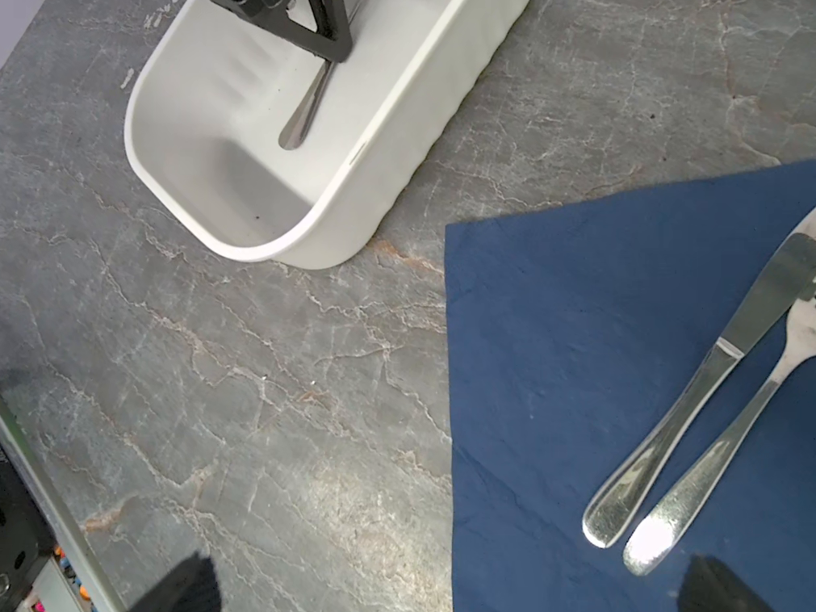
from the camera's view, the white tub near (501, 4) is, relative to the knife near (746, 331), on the left.
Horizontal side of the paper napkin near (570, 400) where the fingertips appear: left
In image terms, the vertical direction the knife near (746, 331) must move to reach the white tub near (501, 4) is up.
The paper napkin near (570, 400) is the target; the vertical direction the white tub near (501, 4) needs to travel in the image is down.
